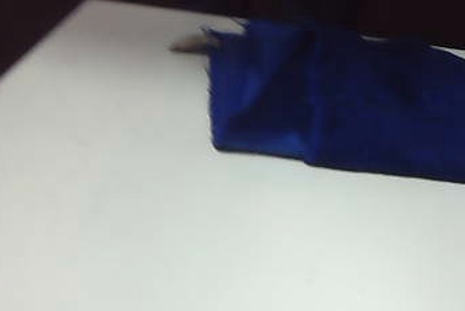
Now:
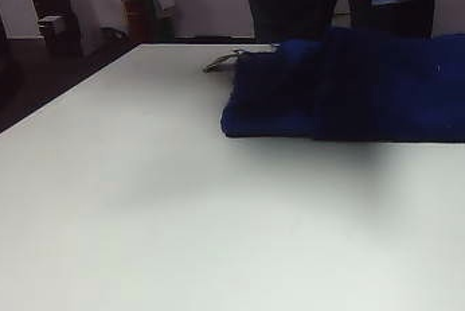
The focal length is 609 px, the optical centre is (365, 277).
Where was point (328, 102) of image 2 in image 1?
[324, 128]
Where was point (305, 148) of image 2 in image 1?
[298, 172]
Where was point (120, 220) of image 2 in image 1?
[124, 253]
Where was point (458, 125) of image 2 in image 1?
[447, 166]
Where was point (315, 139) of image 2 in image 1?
[307, 162]
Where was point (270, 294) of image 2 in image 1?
out of view
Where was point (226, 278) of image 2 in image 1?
out of view
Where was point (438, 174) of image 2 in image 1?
[432, 220]
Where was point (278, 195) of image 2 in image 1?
[283, 234]
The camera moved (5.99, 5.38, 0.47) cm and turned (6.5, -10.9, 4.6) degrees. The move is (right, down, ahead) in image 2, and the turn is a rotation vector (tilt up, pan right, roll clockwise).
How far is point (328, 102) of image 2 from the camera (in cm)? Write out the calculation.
Same point in image 1: (324, 128)
Lens distortion: small
With the camera's turn undone = (324, 128) rotated by (-6.5, 10.9, -4.6) degrees = (431, 198)
Disparity in x = 431 − 328 = 103 px
Pixels from centre = 431 − 365 = 66 px
Depth = (focal length × move right − pixels from centre × move ahead) ÷ disparity = (609 × 5.99 − 66 × 0.47) ÷ 103 = (3647.91 − 31.02) ÷ 103 = 3616.89 ÷ 103 = 35.1 cm
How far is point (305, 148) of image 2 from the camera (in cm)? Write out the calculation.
Same point in image 1: (298, 172)
Lens distortion: small
With the camera's turn undone = (298, 172) rotated by (-6.5, 10.9, -4.6) degrees = (409, 243)
Disparity in x = 409 − 305 = 104 px
Pixels from centre = 409 − 365 = 44 px
Depth = (focal length × move right − pixels from centre × move ahead) ÷ disparity = (609 × 5.99 − 44 × 0.47) ÷ 104 = (3647.91 − 20.68) ÷ 104 = 3627.23 ÷ 104 = 34.9 cm
